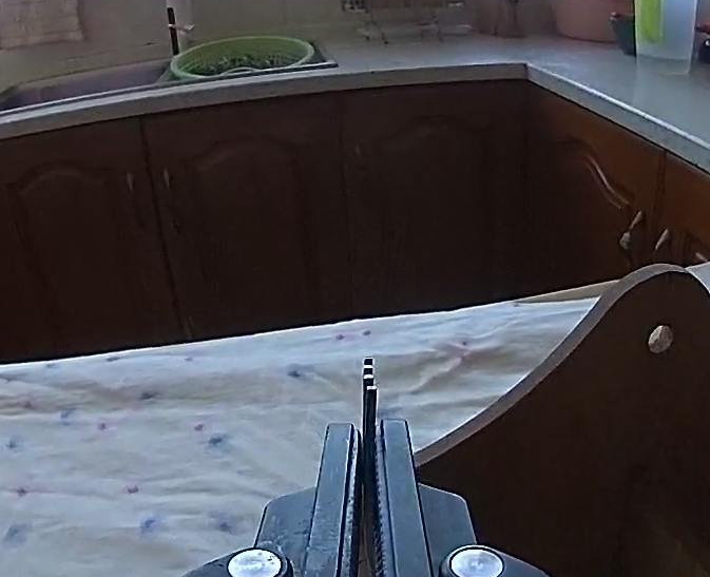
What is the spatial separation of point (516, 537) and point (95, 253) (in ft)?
3.84

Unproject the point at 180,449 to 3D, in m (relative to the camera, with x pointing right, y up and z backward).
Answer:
(-0.098, -0.091, -0.353)

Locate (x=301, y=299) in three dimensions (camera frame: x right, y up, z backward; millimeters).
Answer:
(-106, -21, -1286)

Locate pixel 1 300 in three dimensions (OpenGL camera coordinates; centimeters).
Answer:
(-71.5, -2.6, -118.5)

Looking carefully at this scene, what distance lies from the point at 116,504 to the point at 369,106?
3.075 feet

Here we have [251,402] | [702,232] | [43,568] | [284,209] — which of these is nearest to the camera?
[43,568]

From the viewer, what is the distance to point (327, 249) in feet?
4.08

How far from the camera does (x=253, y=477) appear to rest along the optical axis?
0.33 meters

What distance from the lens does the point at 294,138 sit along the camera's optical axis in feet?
3.73

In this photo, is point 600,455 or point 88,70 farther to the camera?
point 88,70

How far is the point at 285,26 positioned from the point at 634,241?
105.1 cm

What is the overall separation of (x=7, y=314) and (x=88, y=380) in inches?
37.73

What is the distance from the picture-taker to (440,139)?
1174mm

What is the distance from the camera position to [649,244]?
0.81 m

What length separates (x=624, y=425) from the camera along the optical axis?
137 mm

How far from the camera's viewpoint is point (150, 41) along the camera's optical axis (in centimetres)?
148.3

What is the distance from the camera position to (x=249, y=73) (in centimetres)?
113.7

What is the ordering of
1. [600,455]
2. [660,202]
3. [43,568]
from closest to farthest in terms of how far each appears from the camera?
[600,455], [43,568], [660,202]

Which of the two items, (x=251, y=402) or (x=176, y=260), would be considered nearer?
(x=251, y=402)

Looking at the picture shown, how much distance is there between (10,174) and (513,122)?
3.104ft

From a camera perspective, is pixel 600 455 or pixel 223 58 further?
pixel 223 58

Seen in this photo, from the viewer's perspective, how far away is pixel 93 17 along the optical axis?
4.721ft

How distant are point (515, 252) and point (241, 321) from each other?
569mm
